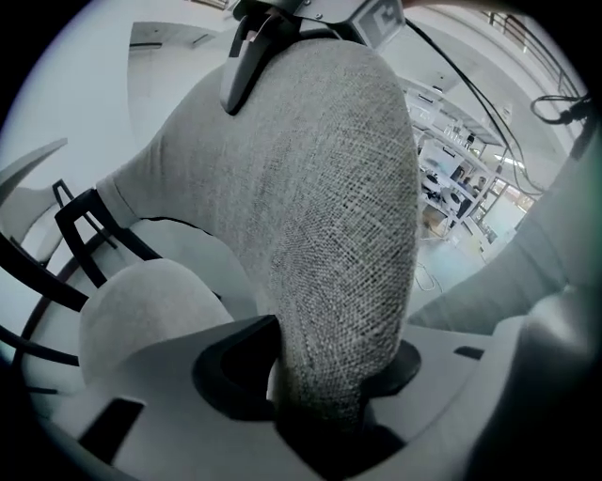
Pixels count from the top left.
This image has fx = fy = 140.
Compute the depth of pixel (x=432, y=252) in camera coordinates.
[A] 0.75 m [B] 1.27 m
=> B
